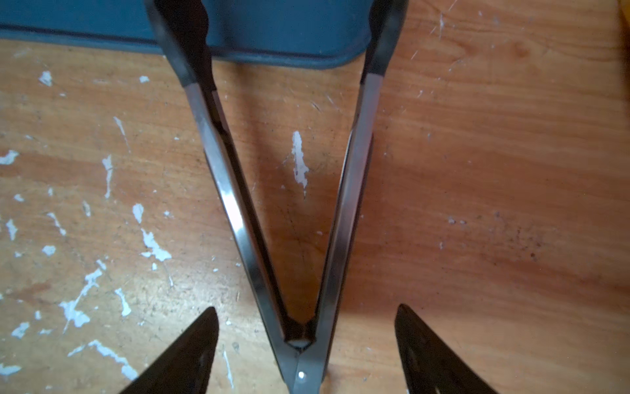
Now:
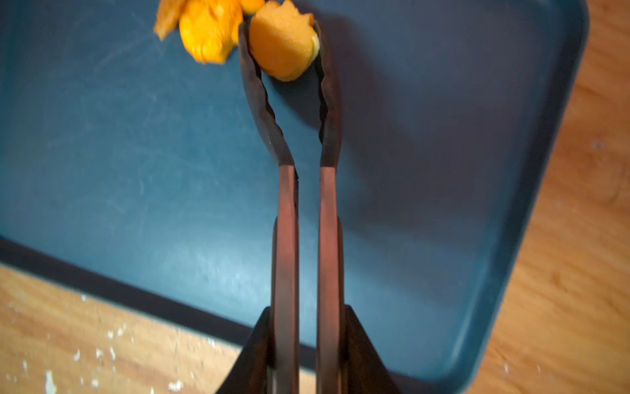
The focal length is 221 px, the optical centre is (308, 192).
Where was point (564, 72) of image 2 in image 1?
out of view
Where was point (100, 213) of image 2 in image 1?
out of view
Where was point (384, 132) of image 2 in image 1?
out of view
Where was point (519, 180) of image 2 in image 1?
out of view
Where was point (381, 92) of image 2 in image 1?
out of view
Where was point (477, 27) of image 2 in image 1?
out of view
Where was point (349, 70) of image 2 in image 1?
out of view
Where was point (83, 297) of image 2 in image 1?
out of view
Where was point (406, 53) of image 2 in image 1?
out of view
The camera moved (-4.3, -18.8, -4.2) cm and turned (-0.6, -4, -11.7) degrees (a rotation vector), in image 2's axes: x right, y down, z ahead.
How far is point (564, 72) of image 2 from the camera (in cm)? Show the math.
Same point in image 1: out of view, so can't triangulate
Estimated depth ≈ 13.9 cm
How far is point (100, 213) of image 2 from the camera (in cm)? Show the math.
Same point in image 1: out of view, so can't triangulate
Estimated depth ≈ 16.0 cm
